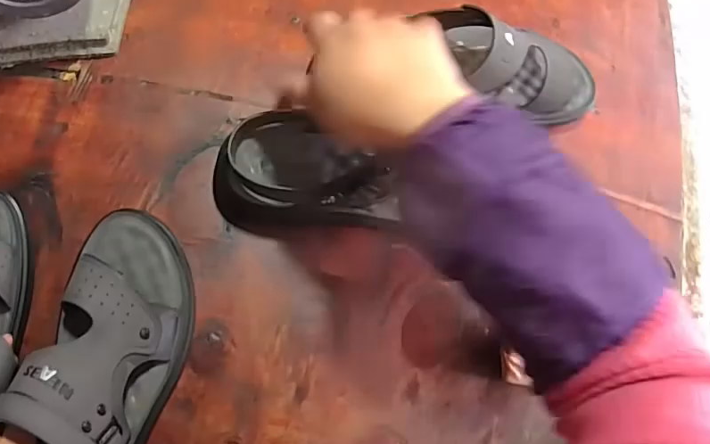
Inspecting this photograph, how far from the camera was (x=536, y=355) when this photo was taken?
27.8 centimetres

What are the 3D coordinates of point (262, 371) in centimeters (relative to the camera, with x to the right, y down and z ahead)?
(-7.2, 11.3, 40.7)

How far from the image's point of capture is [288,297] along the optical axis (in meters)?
0.427

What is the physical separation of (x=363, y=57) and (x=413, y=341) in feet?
0.763

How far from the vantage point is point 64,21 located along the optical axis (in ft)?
1.390

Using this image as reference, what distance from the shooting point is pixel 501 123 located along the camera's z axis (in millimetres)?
285

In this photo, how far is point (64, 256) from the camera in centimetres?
39.9

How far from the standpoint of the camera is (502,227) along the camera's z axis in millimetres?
264

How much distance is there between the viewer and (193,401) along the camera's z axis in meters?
0.389

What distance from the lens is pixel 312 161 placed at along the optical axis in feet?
1.394

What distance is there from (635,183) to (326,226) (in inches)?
12.37

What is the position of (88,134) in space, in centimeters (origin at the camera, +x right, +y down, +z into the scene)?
(-22.7, -8.1, 42.7)

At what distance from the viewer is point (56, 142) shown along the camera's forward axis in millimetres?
420

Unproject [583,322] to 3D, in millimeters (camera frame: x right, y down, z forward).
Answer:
(117, 49, 261)

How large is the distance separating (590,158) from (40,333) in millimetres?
515
